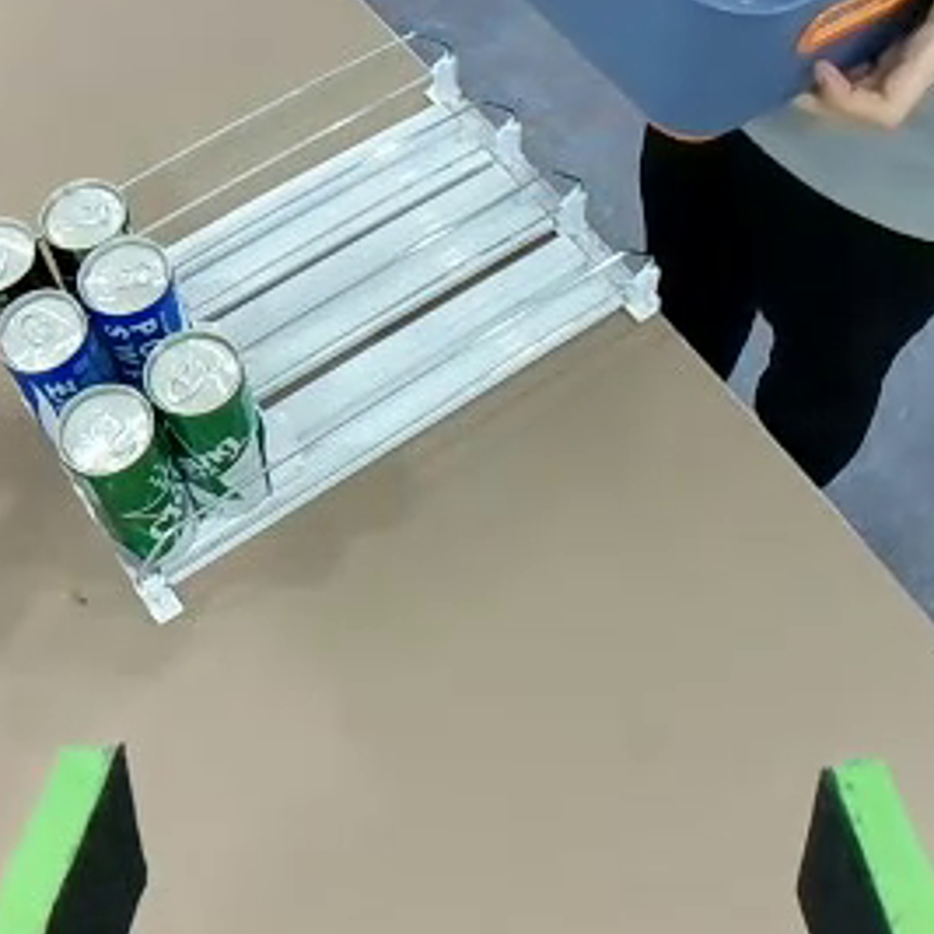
The breadth of the green can at pixel (120, 470) is about 1.9 inches.
Looking at the green can at pixel (120, 470) and the rack at pixel (407, 271), the camera sits closer to the green can.
The z-distance from the camera to the dark Pepsi can at pixel (127, 295) is 25.9 inches.
